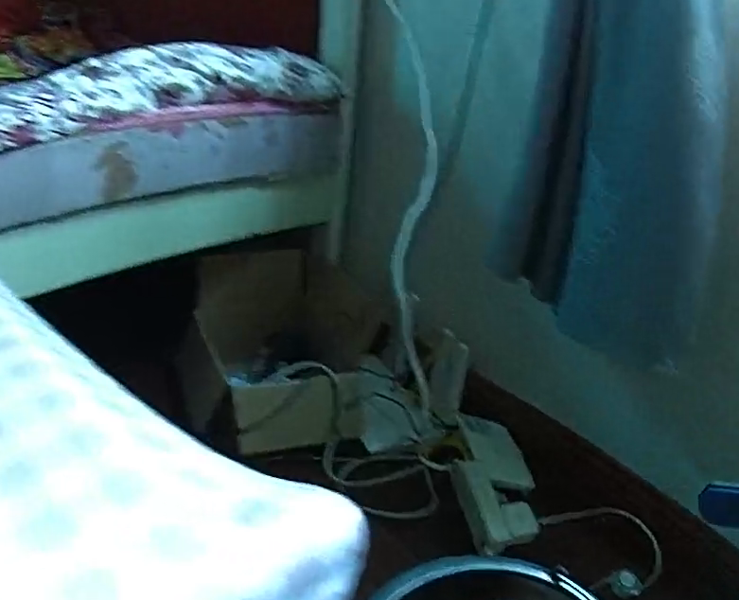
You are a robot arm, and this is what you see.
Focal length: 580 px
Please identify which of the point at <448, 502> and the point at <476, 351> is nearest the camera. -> point at <448, 502>
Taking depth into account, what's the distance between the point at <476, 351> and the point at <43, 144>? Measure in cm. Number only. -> 73.1
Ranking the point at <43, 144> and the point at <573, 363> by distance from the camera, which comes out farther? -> point at <573, 363>
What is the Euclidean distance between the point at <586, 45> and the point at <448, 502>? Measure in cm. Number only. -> 63.1
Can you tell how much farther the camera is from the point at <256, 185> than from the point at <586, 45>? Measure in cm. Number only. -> 29.9
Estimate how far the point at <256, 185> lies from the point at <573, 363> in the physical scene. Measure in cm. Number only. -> 56.1
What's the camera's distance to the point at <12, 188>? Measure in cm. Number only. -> 57.9
